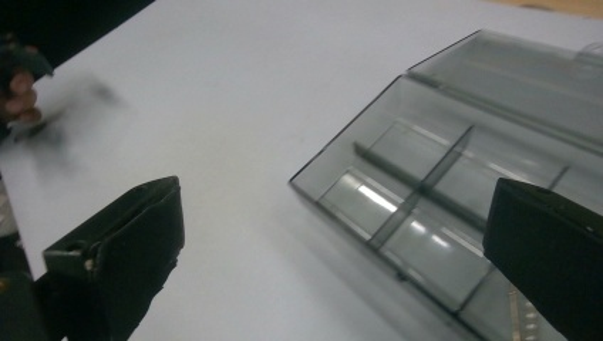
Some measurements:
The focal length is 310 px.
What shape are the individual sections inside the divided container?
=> The sections are rectangular.
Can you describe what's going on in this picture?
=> A dark two-fingered gripper is held over a white tabletop, with an open, clear plastic box on the right. At the left edge, a hand and something dark are partly visible. The picture is a little blurry.
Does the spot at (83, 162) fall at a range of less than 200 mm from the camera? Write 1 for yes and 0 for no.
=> 0
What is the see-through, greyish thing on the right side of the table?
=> It is a clear plastic compartment box with its lid open.
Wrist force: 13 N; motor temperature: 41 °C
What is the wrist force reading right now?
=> 13 N
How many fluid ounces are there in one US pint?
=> 16 fluid ounces
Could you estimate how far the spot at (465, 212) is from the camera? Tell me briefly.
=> Maybe 209 mm.
